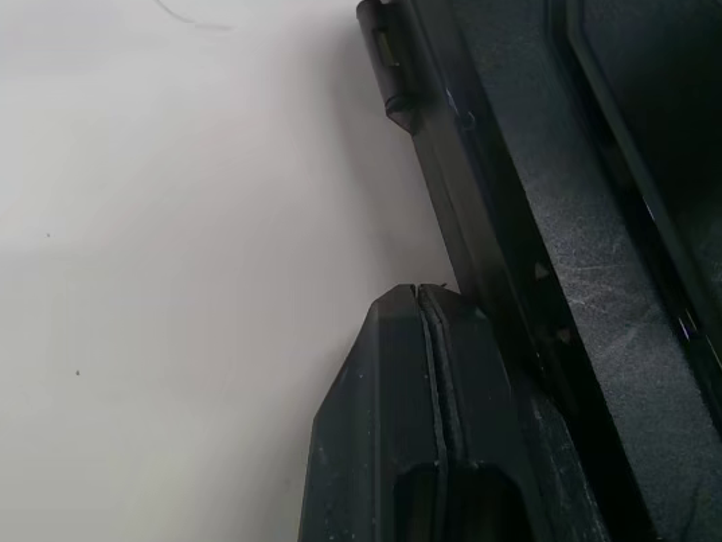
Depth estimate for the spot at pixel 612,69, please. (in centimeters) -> 9.2
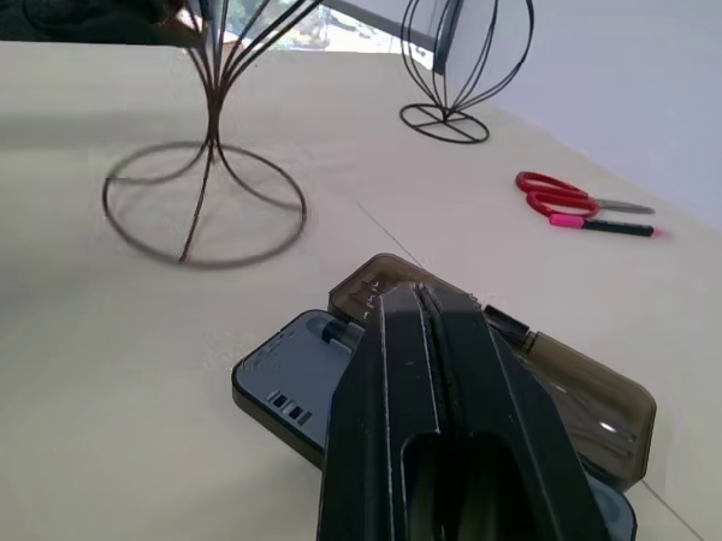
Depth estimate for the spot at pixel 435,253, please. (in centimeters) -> 40.6
